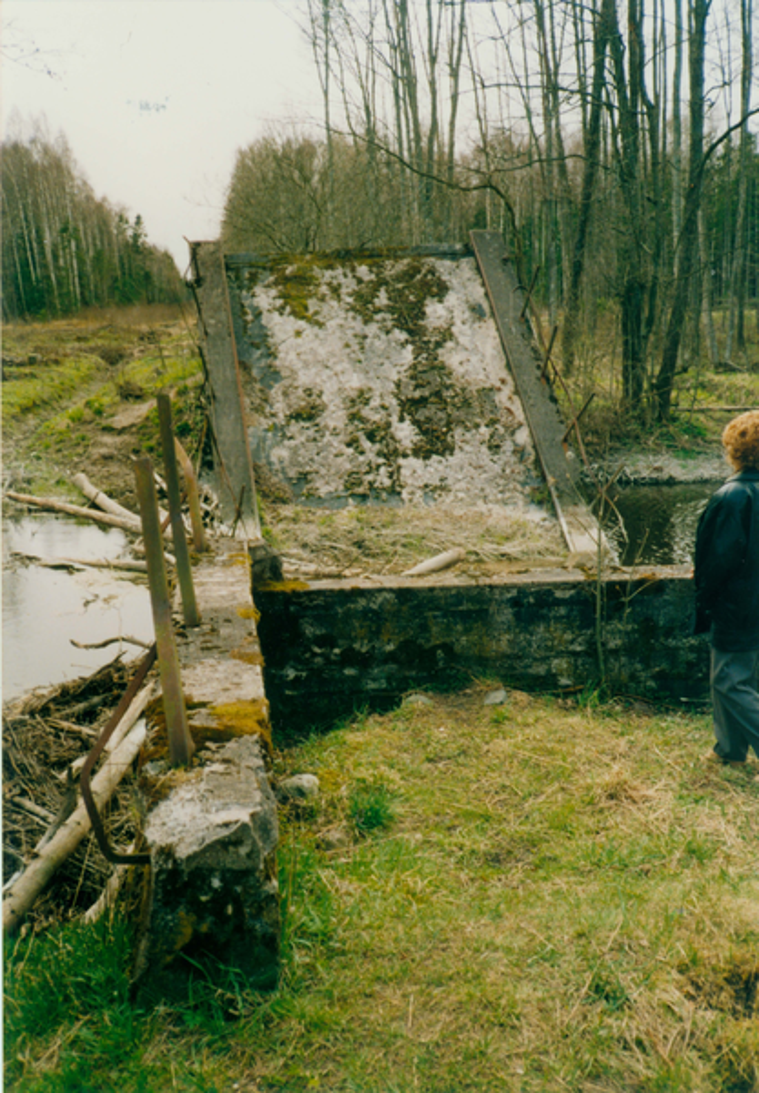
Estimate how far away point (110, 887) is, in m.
3.043
